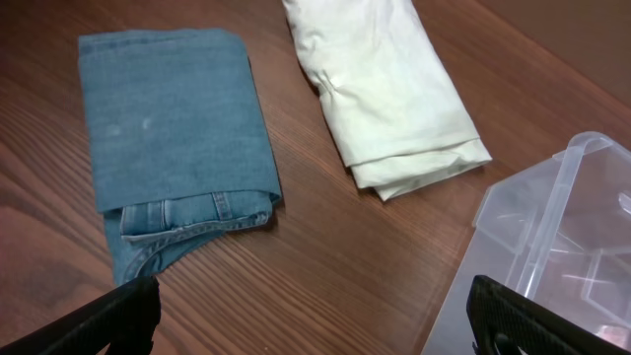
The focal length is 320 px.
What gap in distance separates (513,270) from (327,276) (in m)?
0.182

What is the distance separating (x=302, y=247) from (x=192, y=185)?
0.136 metres

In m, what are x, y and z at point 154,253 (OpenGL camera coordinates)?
(-0.160, -0.075, -0.315)

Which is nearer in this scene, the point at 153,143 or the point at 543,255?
the point at 543,255

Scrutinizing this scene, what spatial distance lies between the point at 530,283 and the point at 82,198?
431mm

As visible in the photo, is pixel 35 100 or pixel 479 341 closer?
pixel 479 341

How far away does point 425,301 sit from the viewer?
1.219 ft

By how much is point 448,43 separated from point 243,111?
328mm

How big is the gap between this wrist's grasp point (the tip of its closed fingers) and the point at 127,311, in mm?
49

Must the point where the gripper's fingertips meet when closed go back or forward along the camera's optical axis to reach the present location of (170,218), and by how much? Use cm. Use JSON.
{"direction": "forward", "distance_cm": 20.2}

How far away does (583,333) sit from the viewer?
6.2cm

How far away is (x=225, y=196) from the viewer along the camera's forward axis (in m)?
0.310

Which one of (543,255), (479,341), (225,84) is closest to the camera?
(479,341)

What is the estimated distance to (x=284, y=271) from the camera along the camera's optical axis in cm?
35.2

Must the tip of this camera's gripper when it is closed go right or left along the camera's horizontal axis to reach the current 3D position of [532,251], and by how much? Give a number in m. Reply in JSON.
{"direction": "right", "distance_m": 0.183}

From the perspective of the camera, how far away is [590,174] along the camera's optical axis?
12.95 inches

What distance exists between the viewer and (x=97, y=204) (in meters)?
0.304

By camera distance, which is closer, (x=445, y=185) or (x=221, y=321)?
(x=221, y=321)

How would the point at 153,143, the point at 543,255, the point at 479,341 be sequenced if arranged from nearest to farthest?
the point at 479,341
the point at 543,255
the point at 153,143

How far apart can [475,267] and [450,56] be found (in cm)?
30.0

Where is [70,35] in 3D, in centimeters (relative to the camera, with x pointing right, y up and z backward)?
(-28.9, 16.9, -37.3)

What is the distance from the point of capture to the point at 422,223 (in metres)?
0.394

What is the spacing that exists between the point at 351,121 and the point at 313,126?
0.177 ft

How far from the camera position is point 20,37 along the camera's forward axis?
361 millimetres

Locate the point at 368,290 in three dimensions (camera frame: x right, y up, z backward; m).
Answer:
(0.059, -0.127, -0.363)

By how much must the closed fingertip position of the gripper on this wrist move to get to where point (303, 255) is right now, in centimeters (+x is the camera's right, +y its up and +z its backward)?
(-1.4, -5.3, -26.4)

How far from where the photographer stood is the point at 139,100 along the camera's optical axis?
32.9 cm
